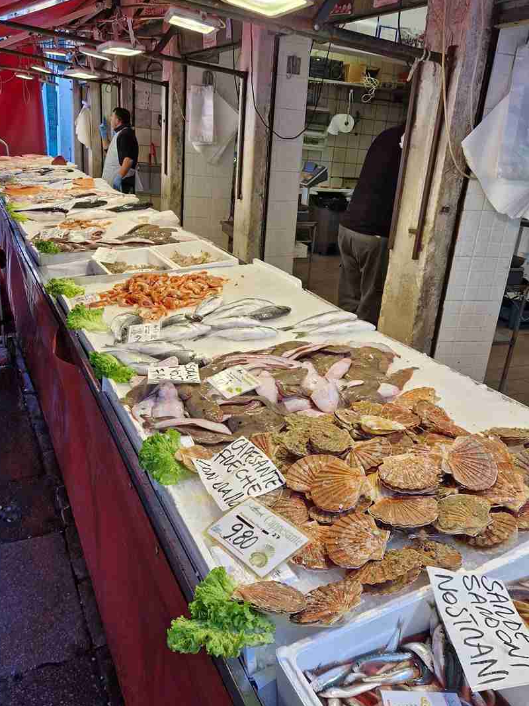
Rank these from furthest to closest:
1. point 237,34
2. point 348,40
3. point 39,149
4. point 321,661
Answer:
1. point 39,149
2. point 237,34
3. point 348,40
4. point 321,661

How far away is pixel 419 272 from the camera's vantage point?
14.0 ft

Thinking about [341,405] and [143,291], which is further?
[143,291]

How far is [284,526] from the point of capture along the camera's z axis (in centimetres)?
140

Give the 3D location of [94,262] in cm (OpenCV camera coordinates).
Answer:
(-119, -63, 403)

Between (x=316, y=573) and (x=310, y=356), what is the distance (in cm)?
129

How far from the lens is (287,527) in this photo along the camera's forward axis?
1.40 metres

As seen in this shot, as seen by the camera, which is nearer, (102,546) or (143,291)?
(102,546)

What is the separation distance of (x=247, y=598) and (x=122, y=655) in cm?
122

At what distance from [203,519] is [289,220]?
239 inches

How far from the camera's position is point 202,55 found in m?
8.70

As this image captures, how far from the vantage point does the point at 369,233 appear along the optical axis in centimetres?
489

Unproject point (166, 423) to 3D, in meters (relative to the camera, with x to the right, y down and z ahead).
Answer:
(-0.32, 0.23, 1.90)

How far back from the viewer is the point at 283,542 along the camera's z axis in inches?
53.5

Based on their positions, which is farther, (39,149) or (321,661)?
(39,149)

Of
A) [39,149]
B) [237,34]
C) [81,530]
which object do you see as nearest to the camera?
[81,530]

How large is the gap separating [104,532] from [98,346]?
0.80 m

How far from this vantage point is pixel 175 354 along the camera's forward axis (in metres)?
2.43

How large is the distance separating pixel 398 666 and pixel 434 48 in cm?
407

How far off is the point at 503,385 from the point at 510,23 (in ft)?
8.89

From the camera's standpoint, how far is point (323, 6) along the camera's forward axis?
3.91 m

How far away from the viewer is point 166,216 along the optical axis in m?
5.51

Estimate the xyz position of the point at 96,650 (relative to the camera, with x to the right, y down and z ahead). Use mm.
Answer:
(-719, 1270, 2428)
